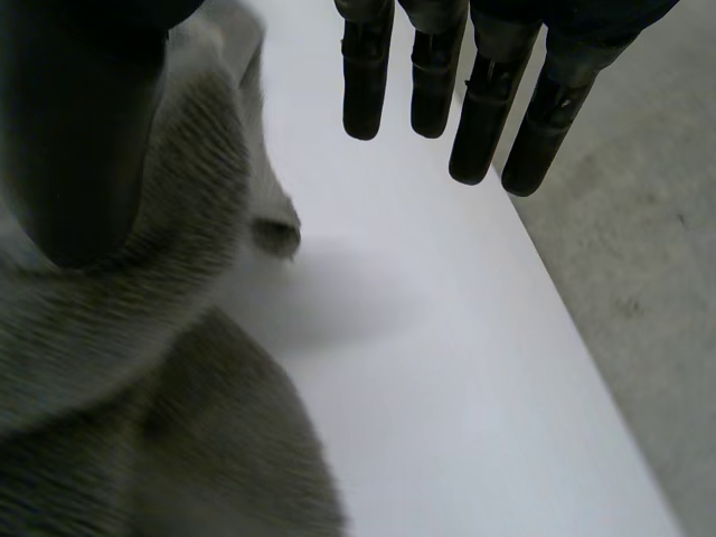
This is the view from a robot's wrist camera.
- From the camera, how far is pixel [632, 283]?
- Looks like 552 mm.
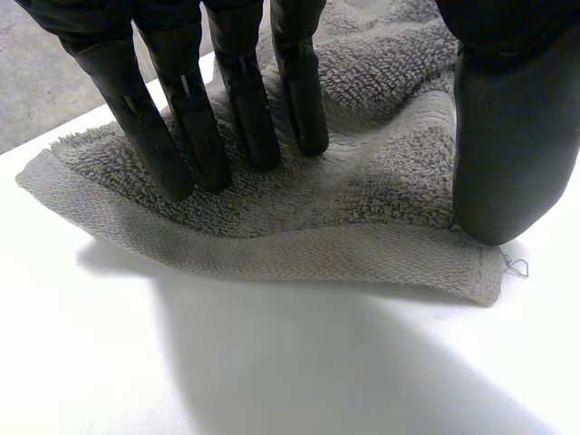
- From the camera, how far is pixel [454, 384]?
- Looks like 197 mm.
